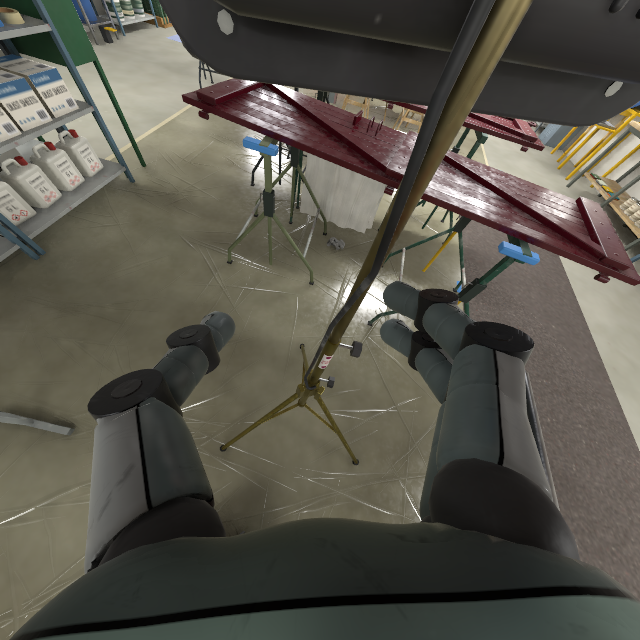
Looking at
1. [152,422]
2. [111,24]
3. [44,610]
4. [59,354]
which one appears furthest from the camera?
[111,24]

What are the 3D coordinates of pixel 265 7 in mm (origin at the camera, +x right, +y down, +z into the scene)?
(-34, -194, 140)

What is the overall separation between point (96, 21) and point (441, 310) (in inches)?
267.65

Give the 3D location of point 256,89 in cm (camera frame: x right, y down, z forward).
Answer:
(-35.8, -130.1, 127.1)

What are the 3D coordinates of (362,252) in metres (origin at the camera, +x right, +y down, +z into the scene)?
(0.405, -0.643, 2.146)

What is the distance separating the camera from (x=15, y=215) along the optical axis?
147.2 centimetres

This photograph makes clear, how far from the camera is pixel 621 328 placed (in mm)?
2214

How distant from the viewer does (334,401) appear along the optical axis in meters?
1.41

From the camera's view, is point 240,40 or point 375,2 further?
point 240,40

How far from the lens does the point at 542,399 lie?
1.66 m

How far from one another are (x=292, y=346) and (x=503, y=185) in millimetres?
1492

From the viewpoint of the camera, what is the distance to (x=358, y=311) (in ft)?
5.87

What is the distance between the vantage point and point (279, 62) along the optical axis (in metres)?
0.19

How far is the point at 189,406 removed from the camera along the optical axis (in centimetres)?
126.0

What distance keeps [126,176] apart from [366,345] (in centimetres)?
268.6

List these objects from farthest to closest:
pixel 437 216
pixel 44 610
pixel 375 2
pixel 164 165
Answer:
pixel 437 216 → pixel 164 165 → pixel 375 2 → pixel 44 610

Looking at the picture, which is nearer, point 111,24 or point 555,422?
point 555,422

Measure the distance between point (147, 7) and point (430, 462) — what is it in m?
8.26

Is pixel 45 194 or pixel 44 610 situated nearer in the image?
pixel 44 610

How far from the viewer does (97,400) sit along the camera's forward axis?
0.07m

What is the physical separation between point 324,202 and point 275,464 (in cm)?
203.3

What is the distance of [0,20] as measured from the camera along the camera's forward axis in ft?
3.92

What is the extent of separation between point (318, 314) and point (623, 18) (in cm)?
159.0
